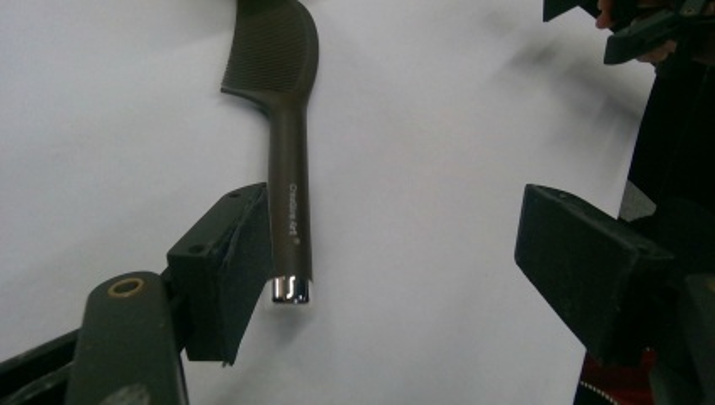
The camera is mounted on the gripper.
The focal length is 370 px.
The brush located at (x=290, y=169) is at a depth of 0.168 meters.
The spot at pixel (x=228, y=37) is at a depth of 0.217 meters.
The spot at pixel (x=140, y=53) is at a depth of 0.188 meters.
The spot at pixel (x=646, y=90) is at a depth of 0.416 meters.
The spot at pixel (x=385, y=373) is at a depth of 0.156 meters.
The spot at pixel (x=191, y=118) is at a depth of 0.180 meters.
